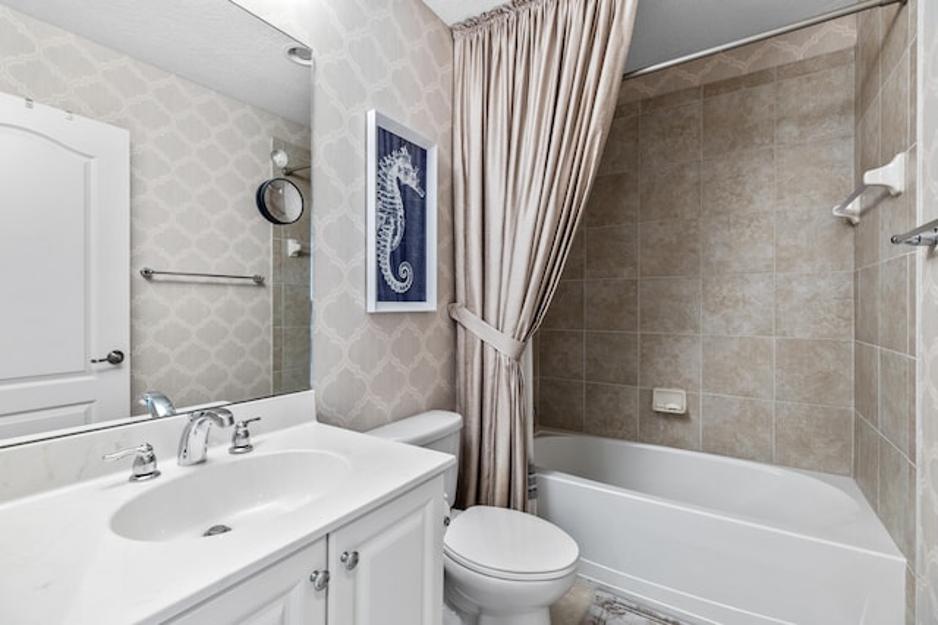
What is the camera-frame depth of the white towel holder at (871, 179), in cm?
130.7
